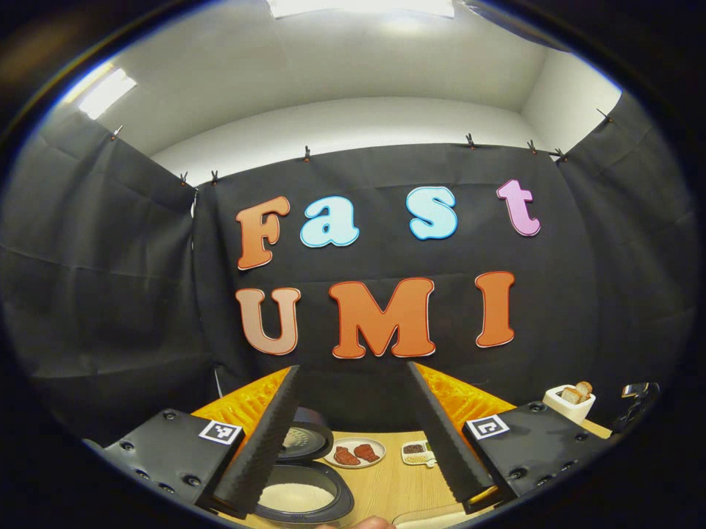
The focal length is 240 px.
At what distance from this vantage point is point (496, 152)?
2.633 feet

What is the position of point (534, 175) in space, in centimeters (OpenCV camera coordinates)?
(80.7, -44.7, 73.9)

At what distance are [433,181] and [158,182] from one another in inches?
48.02

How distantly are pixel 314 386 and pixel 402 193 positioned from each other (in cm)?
91.9

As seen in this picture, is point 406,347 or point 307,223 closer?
point 406,347

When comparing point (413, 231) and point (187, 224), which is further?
point (187, 224)

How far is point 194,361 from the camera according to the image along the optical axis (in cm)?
80.8

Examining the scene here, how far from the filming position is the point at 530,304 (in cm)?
65.8

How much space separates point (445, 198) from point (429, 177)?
0.400ft

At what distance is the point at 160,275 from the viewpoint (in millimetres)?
751

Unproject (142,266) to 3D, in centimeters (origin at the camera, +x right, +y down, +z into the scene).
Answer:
(-82.3, 0.7, 64.8)

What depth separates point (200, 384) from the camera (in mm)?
780

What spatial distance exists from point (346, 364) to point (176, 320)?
752 mm

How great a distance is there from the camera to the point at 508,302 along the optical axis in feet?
2.25

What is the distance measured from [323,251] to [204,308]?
680 millimetres

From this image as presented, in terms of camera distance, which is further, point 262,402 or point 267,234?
point 267,234

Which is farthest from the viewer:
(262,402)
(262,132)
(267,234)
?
(262,132)

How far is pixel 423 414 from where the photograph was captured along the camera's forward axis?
3.97 inches

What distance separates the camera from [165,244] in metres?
0.81

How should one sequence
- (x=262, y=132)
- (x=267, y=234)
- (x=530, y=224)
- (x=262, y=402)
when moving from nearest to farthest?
(x=262, y=402) → (x=530, y=224) → (x=267, y=234) → (x=262, y=132)

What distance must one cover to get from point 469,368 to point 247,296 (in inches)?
36.97

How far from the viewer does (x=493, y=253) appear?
0.73 meters

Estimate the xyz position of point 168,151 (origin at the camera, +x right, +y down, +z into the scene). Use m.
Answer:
(-1.918, -1.352, 1.610)
